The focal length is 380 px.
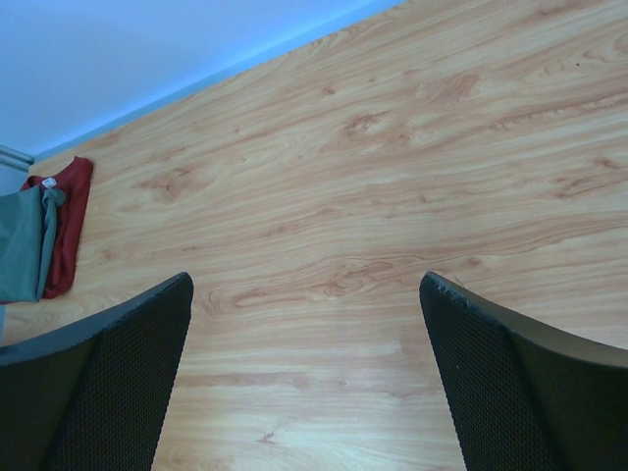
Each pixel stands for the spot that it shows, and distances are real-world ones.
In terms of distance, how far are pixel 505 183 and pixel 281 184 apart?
0.260 m

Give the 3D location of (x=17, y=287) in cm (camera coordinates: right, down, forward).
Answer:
(-47.9, 8.9, 61.4)

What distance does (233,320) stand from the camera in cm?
47.7

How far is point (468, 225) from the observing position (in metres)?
0.374

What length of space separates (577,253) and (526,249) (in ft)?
0.128

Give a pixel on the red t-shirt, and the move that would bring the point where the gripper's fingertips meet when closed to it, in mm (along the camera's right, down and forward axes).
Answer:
(69, 210), offset (-421, -61, 512)

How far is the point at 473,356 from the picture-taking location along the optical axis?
0.346 ft

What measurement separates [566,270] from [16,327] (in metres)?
0.866

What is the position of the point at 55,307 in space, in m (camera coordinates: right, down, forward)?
(-0.444, 0.129, 0.656)

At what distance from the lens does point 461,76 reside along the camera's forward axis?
0.412 meters

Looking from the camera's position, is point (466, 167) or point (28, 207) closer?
point (466, 167)

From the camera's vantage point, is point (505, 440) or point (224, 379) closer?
point (505, 440)

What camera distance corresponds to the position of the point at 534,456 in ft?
0.259

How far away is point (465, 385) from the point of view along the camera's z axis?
11.1cm

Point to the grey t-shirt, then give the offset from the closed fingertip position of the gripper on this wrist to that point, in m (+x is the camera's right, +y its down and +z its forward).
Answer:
(20, 246), offset (-0.486, 0.002, 0.482)

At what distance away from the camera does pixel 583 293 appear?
0.318 metres

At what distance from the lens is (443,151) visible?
1.320ft

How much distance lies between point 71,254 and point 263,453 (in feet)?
1.561

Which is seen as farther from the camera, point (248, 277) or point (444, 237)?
point (248, 277)
